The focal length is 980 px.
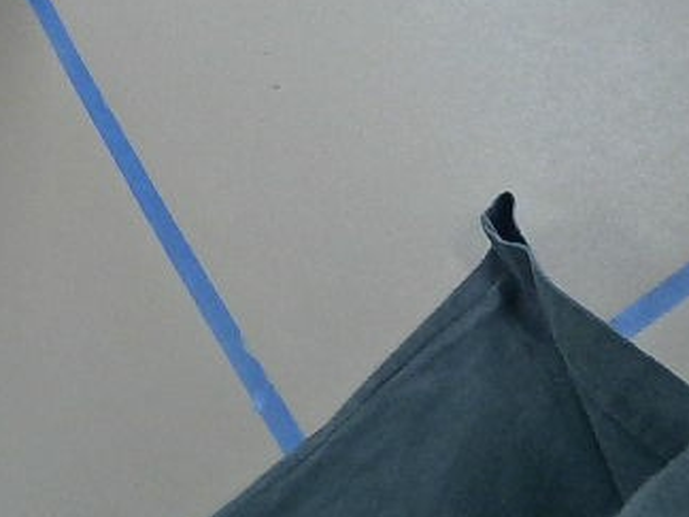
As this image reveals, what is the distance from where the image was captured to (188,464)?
14.80 inches

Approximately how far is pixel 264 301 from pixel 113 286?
0.07 meters

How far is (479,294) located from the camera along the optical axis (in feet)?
1.17

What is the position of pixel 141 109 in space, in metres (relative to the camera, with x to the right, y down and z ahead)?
(-0.093, -0.068, 0.466)

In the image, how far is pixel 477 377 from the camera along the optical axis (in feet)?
1.10

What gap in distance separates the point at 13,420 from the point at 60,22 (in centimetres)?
20.8

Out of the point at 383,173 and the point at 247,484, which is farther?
the point at 383,173

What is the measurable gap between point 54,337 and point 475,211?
186 mm

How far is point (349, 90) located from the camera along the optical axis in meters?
0.43

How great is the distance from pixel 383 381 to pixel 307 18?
0.19 meters

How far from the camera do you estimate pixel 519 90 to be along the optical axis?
1.293 ft

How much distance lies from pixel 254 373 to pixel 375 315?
2.05 inches

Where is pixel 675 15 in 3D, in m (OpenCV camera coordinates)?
(0.131, -0.096, 0.383)

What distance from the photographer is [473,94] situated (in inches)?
15.83

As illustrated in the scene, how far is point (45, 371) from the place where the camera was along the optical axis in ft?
1.38

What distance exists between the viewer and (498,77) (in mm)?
401

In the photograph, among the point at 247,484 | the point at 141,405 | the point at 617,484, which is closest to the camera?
the point at 617,484

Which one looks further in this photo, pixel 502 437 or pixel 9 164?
pixel 9 164

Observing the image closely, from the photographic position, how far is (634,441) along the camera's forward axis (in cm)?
30.4

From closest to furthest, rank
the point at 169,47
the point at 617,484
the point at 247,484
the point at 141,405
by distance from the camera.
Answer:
the point at 617,484
the point at 247,484
the point at 141,405
the point at 169,47

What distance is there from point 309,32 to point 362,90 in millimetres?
46

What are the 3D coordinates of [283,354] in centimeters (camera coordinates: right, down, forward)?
(-2.3, 3.7, 38.2)

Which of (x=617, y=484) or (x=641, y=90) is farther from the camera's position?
(x=641, y=90)
